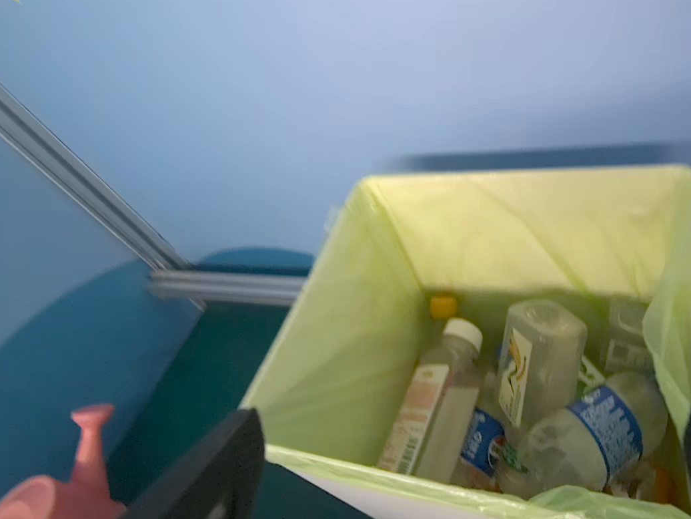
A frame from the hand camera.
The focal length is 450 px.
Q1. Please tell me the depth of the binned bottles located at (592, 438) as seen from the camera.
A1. Maybe 337 mm.

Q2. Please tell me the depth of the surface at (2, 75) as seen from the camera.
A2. Maybe 648 mm.

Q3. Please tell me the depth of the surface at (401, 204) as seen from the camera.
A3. Maybe 417 mm.

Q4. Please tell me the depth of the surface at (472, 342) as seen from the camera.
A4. Maybe 462 mm.

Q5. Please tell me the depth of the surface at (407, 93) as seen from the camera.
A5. Maybe 406 mm.

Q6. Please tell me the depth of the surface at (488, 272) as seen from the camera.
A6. Maybe 435 mm.

